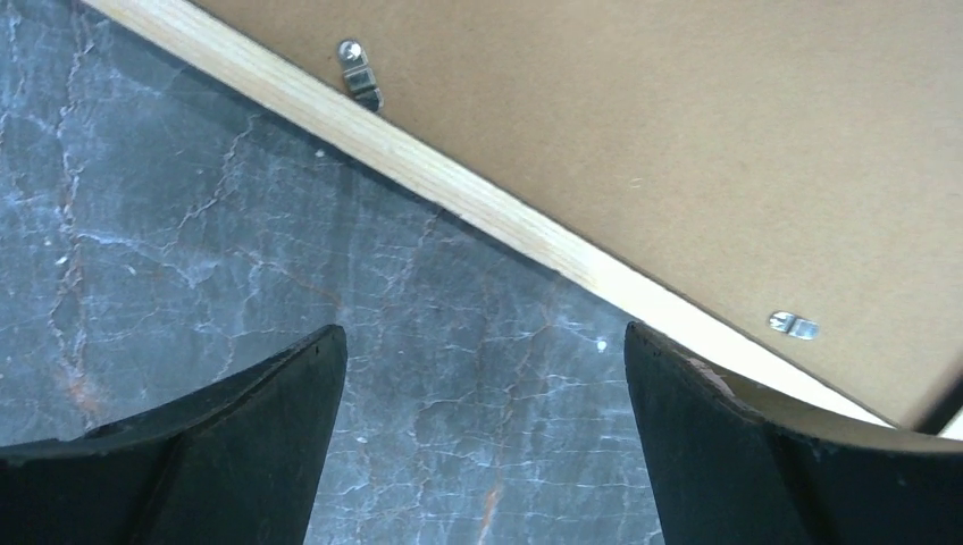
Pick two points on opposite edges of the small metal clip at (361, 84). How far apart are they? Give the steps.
True size ≈ 2.2 cm
Endpoints: (344, 40), (372, 111)
Apparent size = √((372 - 344)² + (111 - 40)²) = 76 px
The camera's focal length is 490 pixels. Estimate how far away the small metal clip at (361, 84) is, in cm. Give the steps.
Depth = focal length × true size / apparent size = 490 × 2.2 / 76 = 14.2 cm
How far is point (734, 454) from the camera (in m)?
0.083
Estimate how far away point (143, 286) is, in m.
0.173
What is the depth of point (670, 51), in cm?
16.1
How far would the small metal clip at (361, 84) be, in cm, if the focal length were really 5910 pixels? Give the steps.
Depth = focal length × true size / apparent size = 5910 × 2.2 / 76 = 171.1 cm
